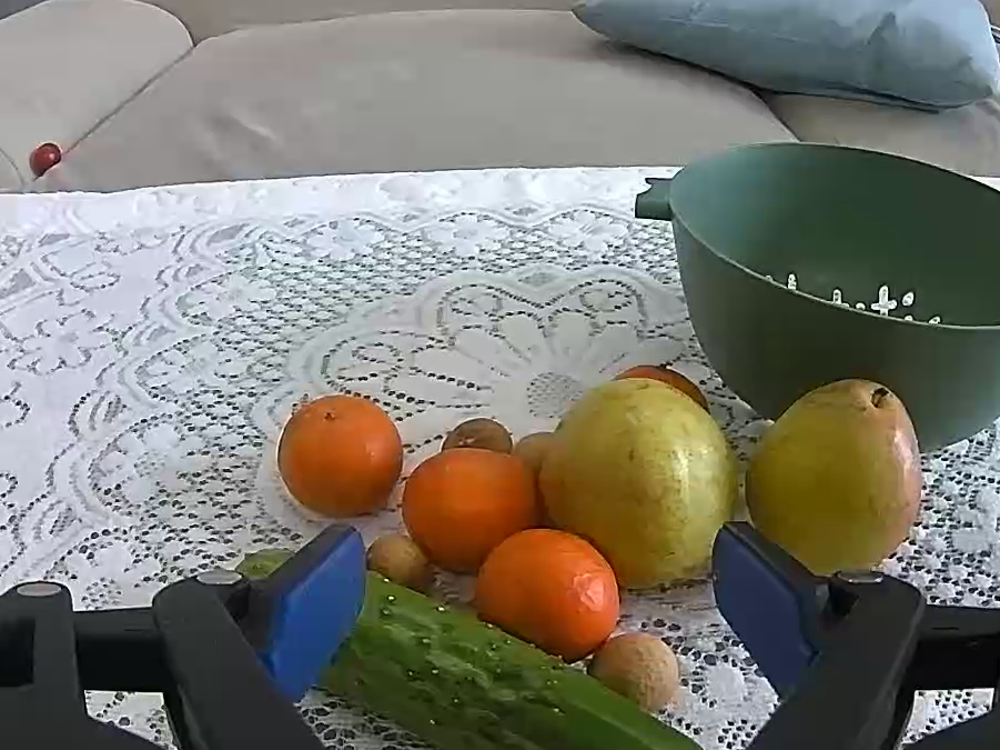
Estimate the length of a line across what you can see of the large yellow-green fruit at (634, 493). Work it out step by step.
Actual size ≈ 5.5 cm
Edge pixels: (593, 542), (706, 412)
Size in the image = √((706 − 593)² + (542 − 412)²) = 172 px
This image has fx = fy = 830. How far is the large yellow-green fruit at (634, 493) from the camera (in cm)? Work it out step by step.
Depth = focal length × actual size ÷ size in the image = 830 × 5.5 ÷ 172 = 26.5 cm
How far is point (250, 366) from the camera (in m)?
0.386
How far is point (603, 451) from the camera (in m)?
0.251
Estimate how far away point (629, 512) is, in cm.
24.5
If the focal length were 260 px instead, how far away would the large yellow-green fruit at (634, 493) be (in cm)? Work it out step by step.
Depth = focal length × actual size ÷ size in the image = 260 × 5.5 ÷ 172 = 8.3 cm
